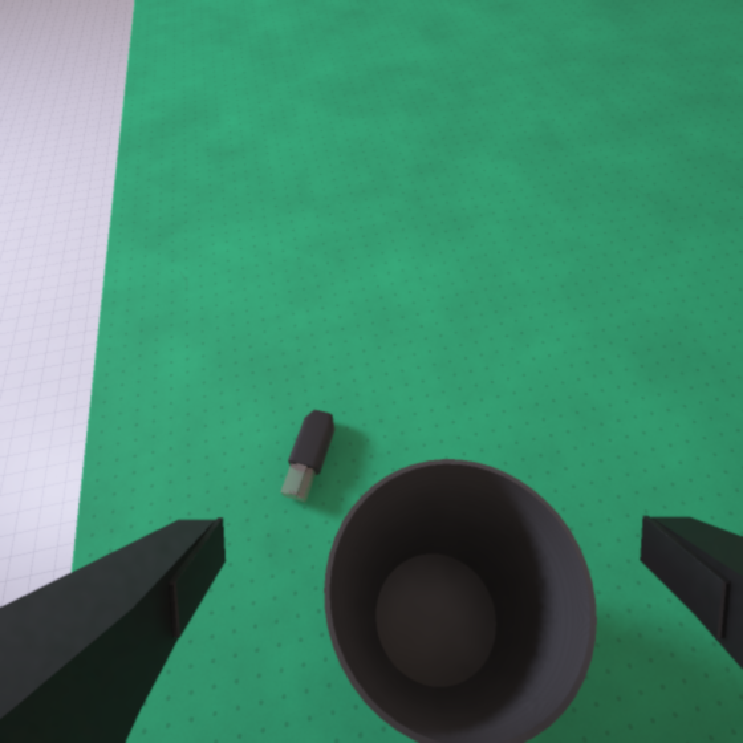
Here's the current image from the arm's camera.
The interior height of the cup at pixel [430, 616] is 0.086m.
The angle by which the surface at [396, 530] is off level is 83°.
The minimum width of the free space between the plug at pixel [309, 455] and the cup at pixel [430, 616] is 0.049m.
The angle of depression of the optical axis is 58°.
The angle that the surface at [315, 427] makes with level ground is 0°.
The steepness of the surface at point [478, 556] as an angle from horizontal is 83°.
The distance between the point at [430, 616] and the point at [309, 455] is 0.090m.
